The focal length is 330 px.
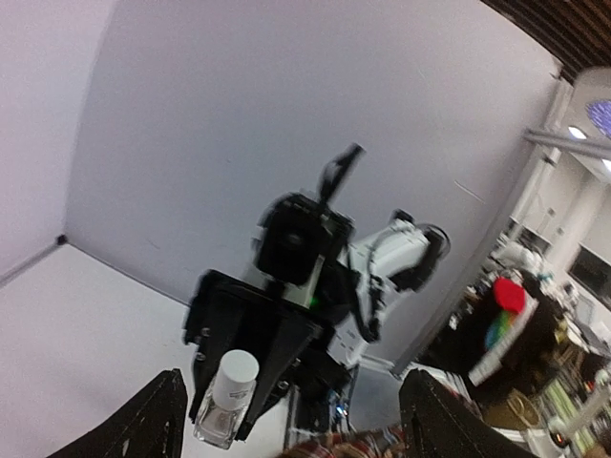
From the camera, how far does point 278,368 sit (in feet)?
0.56

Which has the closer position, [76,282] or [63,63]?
[63,63]

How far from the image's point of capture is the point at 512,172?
64.8cm

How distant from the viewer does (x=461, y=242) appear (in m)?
0.71

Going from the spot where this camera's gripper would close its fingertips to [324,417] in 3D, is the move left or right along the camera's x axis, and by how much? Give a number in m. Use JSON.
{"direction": "right", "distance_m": 0.056}

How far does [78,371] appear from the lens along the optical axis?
473 mm

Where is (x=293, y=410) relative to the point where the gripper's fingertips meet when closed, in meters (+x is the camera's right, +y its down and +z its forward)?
(-0.009, 0.352, 0.528)

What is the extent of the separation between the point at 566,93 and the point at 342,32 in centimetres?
55.4

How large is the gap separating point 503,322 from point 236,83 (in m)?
1.40

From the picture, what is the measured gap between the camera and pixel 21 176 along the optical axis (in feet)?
1.80

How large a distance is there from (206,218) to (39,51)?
0.55 meters

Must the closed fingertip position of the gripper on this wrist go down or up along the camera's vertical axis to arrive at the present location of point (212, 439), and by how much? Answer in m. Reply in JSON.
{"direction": "down", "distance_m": 0.053}

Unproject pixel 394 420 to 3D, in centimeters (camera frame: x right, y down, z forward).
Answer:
(24.2, 49.1, 68.4)

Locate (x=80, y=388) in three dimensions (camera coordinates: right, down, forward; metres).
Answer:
(-0.392, 0.300, 0.445)

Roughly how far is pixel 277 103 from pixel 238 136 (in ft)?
0.37

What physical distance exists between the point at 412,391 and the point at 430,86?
2.191 ft

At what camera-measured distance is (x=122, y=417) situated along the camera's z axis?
61mm

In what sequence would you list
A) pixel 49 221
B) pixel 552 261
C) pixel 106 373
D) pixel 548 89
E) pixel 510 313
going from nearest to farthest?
pixel 106 373 → pixel 548 89 → pixel 49 221 → pixel 510 313 → pixel 552 261

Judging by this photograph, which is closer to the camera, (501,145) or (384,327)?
(501,145)

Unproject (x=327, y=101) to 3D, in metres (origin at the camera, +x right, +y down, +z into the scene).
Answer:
(0.063, -0.250, 0.638)

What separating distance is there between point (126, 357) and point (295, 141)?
1.885 ft

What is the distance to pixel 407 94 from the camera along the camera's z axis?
24.30 inches

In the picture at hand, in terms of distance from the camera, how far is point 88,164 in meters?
0.73

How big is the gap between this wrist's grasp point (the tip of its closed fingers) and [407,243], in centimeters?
39.2

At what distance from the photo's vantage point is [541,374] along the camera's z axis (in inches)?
46.27

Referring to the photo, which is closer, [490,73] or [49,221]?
[490,73]

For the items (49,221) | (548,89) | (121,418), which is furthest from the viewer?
(49,221)
